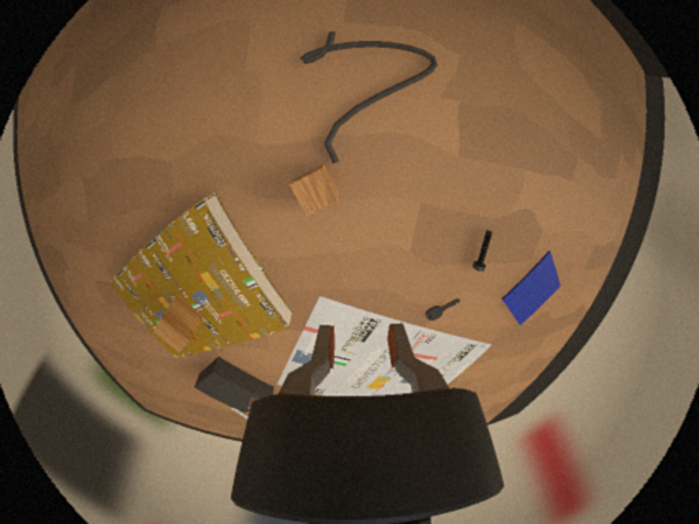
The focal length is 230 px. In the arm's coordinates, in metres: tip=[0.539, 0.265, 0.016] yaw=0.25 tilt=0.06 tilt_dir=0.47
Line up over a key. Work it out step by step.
Key: at (440, 310)
Where the gripper would land: (351, 251)
Error right in the picture: about 0.107 m
Error up in the picture: about -0.083 m
Picture right, in the arm's axes = (cos(yaw), sin(yaw)) = (cos(0.25), sin(0.25)) = (0.969, 0.247)
Picture up, in the arm's axes = (-sin(yaw), cos(yaw)) = (-0.247, 0.969)
Move = error right * picture right + error up * picture up = 0.107 * (0.969, 0.247) + (-0.083) * (-0.247, 0.969) = (0.124, -0.054) m
Target = tip + move = (0.539, 0.265) + (0.124, -0.054) = (0.663, 0.211) m
Distance to move = sqrt(0.124^2 + (-0.054)^2) = 0.135 m
Already lined up (within 0.02 m)? 0.135 >= 0.02, so no
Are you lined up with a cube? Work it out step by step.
Cube: at (314, 190)
Where the gripper would land: (351, 251)
Error right in the picture: about -0.026 m
Error up in the picture: about 0.065 m
Picture right, in the arm's axes = (cos(yaw), sin(yaw)) = (cos(0.25), sin(0.25)) = (0.969, 0.247)
Picture up, in the arm's axes = (-sin(yaw), cos(yaw)) = (-0.247, 0.969)
Move = error right * picture right + error up * picture up = -0.026 * (0.969, 0.247) + 0.065 * (-0.247, 0.969) = (-0.041, 0.057) m
Target = tip + move = (0.539, 0.265) + (-0.041, 0.057) = (0.498, 0.322) m
Distance to move = sqrt((-0.041)^2 + 0.057^2) = 0.070 m
Lined up (within 0.02 m)? 0.070 >= 0.02, so no
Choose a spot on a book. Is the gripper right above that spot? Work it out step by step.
Book: at (204, 280)
Where the gripper would land: (351, 251)
Error right in the picture: about -0.146 m
Error up in the picture: about -0.010 m
Picture right, in the arm's axes = (cos(yaw), sin(yaw)) = (cos(0.25), sin(0.25)) = (0.969, 0.247)
Picture up, in the arm's axes = (-sin(yaw), cos(yaw)) = (-0.247, 0.969)
Move = error right * picture right + error up * picture up = -0.146 * (0.969, 0.247) + (-0.010) * (-0.247, 0.969) = (-0.139, -0.046) m
Target = tip + move = (0.539, 0.265) + (-0.139, -0.046) = (0.400, 0.219) m
Distance to move = sqrt((-0.139)^2 + (-0.046)^2) = 0.146 m
Lined up (within 0.02 m)? 0.146 >= 0.02, so no
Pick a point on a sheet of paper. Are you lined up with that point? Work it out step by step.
Sheet of paper: at (370, 351)
Where the gripper would land: (351, 251)
Error right in the picture: about 0.024 m
Error up in the picture: about -0.152 m
Picture right, in the arm's axes = (cos(yaw), sin(yaw)) = (cos(0.25), sin(0.25)) = (0.969, 0.247)
Picture up, in the arm's axes = (-sin(yaw), cos(yaw)) = (-0.247, 0.969)
Move = error right * picture right + error up * picture up = 0.024 * (0.969, 0.247) + (-0.152) * (-0.247, 0.969) = (0.061, -0.141) m
Target = tip + move = (0.539, 0.265) + (0.061, -0.141) = (0.600, 0.124) m
Distance to move = sqrt(0.061^2 + (-0.141)^2) = 0.154 m
Lined up (within 0.02 m)? 0.154 >= 0.02, so no
